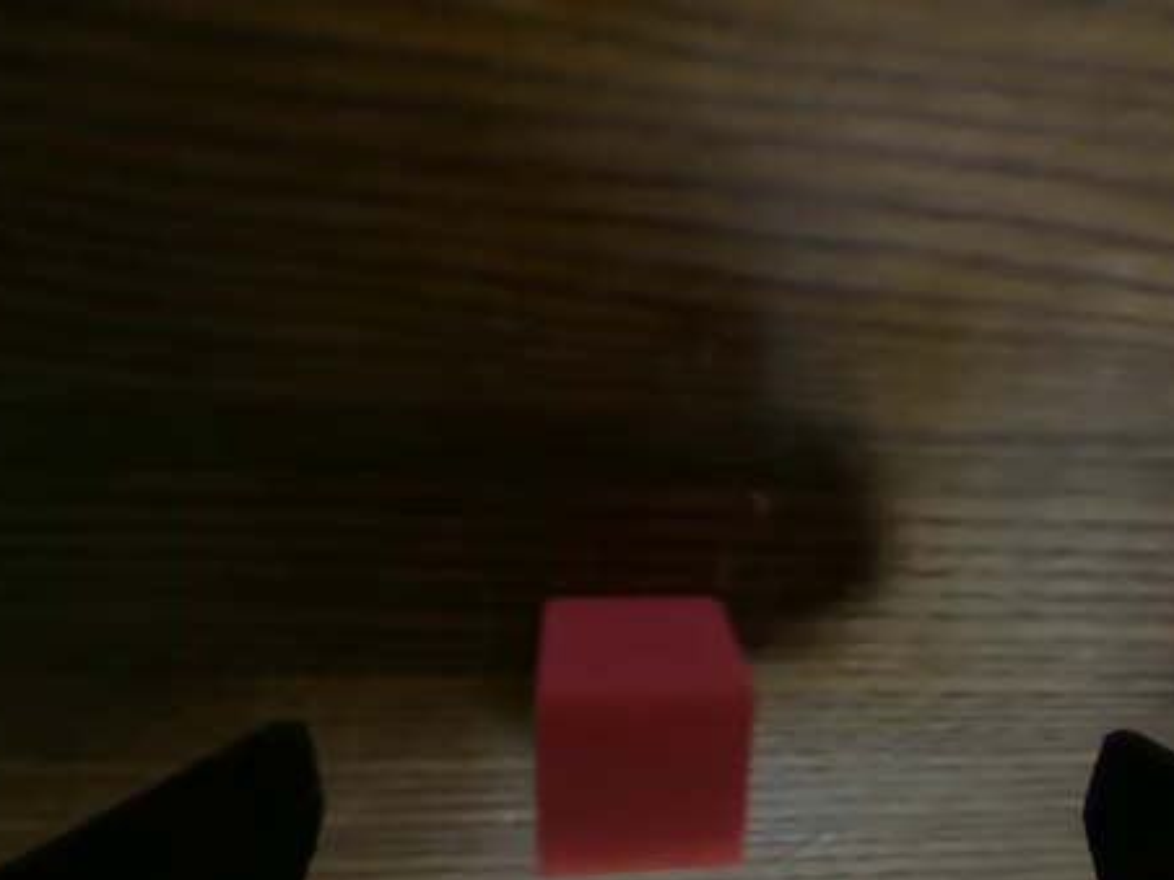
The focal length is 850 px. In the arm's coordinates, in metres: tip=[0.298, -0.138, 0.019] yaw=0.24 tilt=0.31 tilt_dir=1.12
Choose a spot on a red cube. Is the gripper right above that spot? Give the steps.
Red cube: pixel (637, 728)
Spot straight below the gripper: (695, 780)
Offset right in the image: about -0.006 m
Offset up in the image: about 0.008 m
Image right, in the arm's axes = (cos(yaw), sin(yaw)) = (cos(0.24), sin(0.24)) = (0.971, 0.238)
Image up, in the arm's axes = (-sin(yaw), cos(yaw)) = (-0.238, 0.971)
Move = offset right * image right + offset up * image up = -0.006 * (0.971, 0.238) + 0.008 * (-0.238, 0.971) = (-0.008, 0.006) m
New position = tip + move = (0.298, -0.138) + (-0.008, 0.006) = (0.290, -0.132) m
Length of the move = sqrt((-0.008)^2 + 0.006^2) = 0.010 m
Lined up (within 0.02 m)? 0.010 < 0.02, so yes
